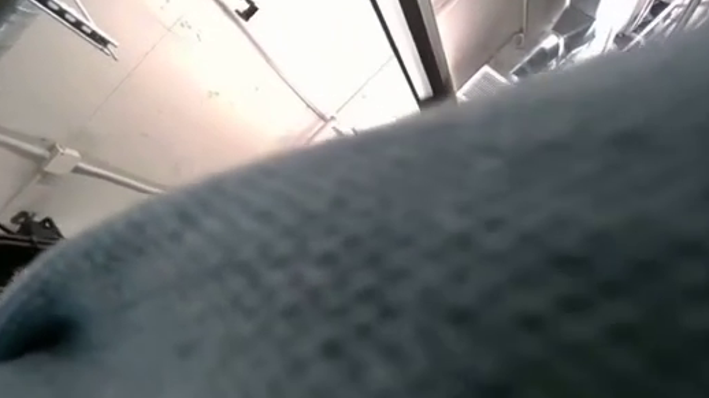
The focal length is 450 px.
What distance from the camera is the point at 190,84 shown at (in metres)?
2.16

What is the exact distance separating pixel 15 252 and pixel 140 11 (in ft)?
5.08

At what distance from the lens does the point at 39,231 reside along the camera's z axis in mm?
1966

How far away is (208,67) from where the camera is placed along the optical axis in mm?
2156

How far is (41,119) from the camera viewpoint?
1.82m

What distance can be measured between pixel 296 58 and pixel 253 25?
1.153 feet

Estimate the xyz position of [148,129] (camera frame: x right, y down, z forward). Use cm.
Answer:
(-104.3, -35.3, 218.1)

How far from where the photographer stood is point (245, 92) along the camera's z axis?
7.863 feet

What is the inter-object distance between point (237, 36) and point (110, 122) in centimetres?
73.3

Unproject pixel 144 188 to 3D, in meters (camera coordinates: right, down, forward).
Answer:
(-1.164, -0.060, 2.394)

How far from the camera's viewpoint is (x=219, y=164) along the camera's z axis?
264.4 centimetres

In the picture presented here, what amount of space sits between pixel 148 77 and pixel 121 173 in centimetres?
55.9

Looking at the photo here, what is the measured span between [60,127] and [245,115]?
0.93 m

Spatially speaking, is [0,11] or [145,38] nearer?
[0,11]

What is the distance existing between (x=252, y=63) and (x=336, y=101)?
0.72m

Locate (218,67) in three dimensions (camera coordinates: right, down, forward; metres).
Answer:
(-0.688, -0.663, 2.189)

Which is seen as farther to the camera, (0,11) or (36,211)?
(36,211)

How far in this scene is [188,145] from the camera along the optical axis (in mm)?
2399

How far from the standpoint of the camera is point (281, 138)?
2.82 metres

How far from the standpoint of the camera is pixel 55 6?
3.395ft
